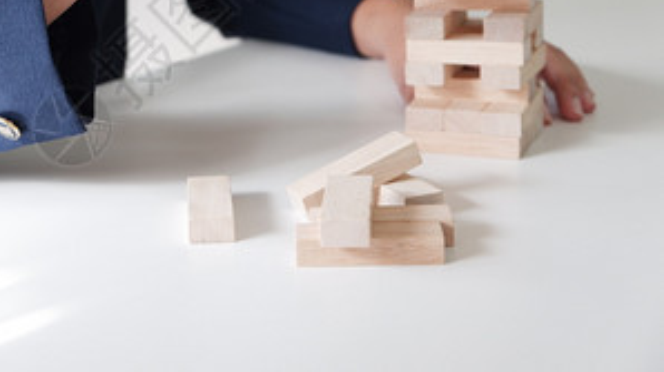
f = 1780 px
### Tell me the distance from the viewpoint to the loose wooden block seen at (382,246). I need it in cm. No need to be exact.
82 centimetres

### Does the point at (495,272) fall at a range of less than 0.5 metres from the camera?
nope

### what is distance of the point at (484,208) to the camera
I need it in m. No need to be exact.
0.89 metres

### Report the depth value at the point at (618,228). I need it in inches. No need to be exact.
34 inches

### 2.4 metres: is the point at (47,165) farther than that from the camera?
nope

